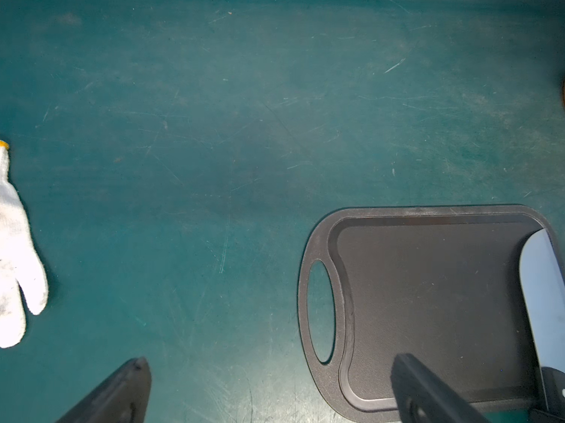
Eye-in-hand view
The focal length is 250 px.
With respect to the gripper tips, the lateral displacement of the blade at (555, 334) is 31.1 cm right.
